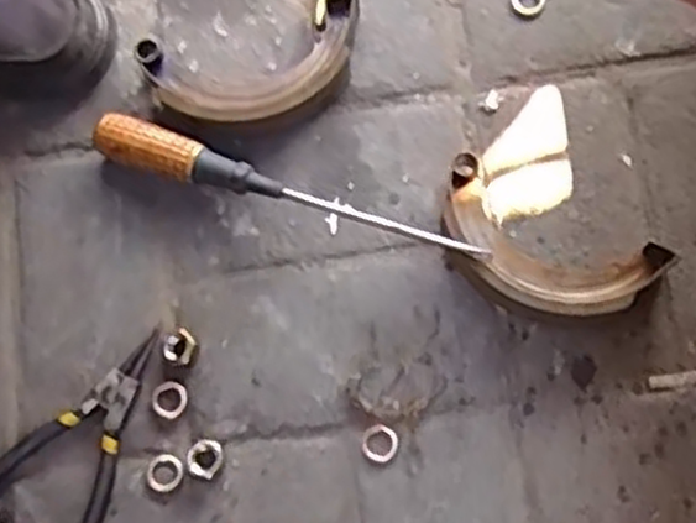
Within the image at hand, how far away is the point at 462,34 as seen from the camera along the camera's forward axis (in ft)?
1.977

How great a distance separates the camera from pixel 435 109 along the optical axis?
59.4cm

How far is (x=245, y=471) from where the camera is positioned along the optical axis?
552 mm

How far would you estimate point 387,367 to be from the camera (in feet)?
1.813

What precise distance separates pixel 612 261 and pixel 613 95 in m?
0.110

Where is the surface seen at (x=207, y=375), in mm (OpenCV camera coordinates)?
(-85, 68, 562)

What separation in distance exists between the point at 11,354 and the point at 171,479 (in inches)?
4.91

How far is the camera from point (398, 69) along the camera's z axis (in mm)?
601

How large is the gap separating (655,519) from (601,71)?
27.8cm

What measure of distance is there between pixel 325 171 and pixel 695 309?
24.2 centimetres

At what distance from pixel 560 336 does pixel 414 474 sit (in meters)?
0.119

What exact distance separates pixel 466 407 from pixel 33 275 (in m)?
0.278

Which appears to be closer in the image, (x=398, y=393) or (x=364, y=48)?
(x=398, y=393)

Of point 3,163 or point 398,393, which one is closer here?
point 398,393

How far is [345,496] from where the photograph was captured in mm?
545

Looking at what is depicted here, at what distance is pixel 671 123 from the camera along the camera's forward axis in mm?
578

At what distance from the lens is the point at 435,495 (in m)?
0.541

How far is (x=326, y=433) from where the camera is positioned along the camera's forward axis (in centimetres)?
55.1

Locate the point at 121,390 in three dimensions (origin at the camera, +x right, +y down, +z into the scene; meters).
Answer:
(-0.134, 0.076, 0.557)

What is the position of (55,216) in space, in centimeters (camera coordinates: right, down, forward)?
(-18.4, -2.8, 59.1)
